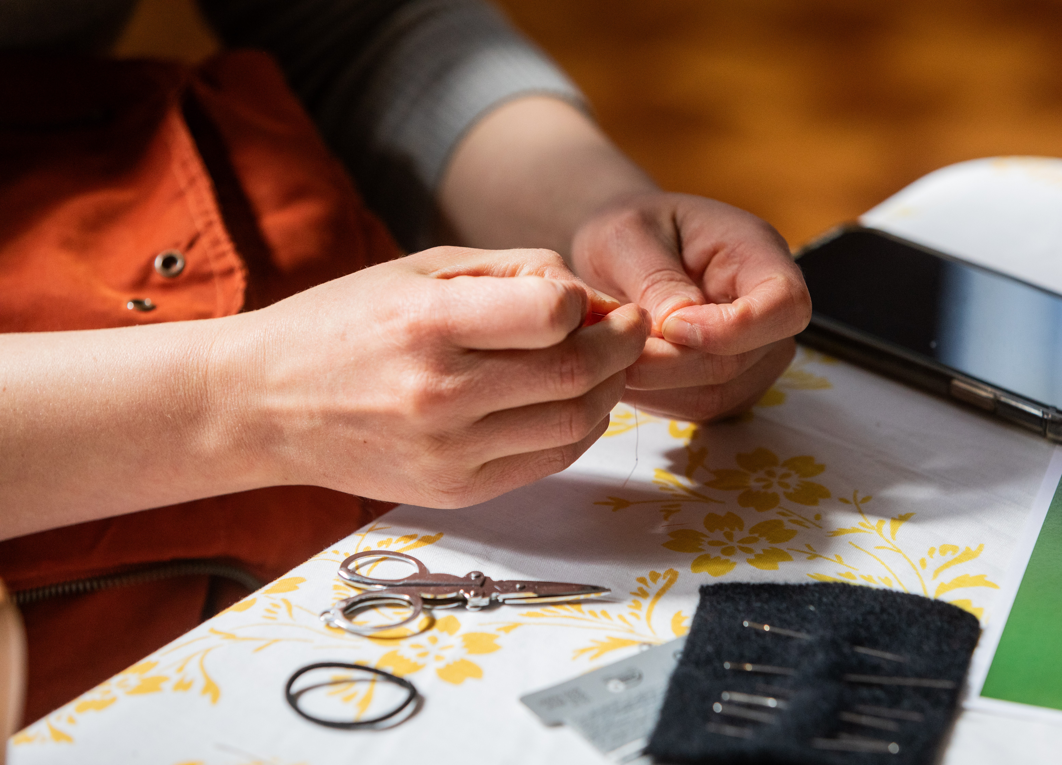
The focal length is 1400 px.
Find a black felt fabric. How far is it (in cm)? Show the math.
Position in the image: (814, 672)
Opposite edges: (667, 694), (973, 649)
Apparent size = √((973 − 667)² + (694 − 649)²) = 309 px
True size ≈ 9.4 cm
Distance = focal length × true size / apparent size = 1400 × 9.4 / 309 = 42.6 cm
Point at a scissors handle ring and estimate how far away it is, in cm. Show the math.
Position in the image: (368, 601)
Opposite edges: (321, 619), (423, 603)
Apparent size = √((423 − 321)² + (619 − 603)²) = 103 px
True size ≈ 3.3 cm
Distance = focal length × true size / apparent size = 1400 × 3.3 / 103 = 44.9 cm
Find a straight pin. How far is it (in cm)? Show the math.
Position in the image: (898, 681)
Opposite edges: (841, 677), (954, 684)
Apparent size = √((954 − 841)² + (684 − 677)²) = 113 px
True size ≈ 3.4 cm
Distance = focal length × true size / apparent size = 1400 × 3.4 / 113 = 42.1 cm
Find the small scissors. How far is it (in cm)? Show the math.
Position in the image: (438, 592)
Opposite edges: (321, 615), (608, 588)
Apparent size = √((608 − 321)² + (615 − 588)²) = 288 px
True size ≈ 9.3 cm
Distance = focal length × true size / apparent size = 1400 × 9.3 / 288 = 45.2 cm
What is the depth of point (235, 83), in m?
0.636
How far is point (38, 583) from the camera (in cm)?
50.6
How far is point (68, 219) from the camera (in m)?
0.559
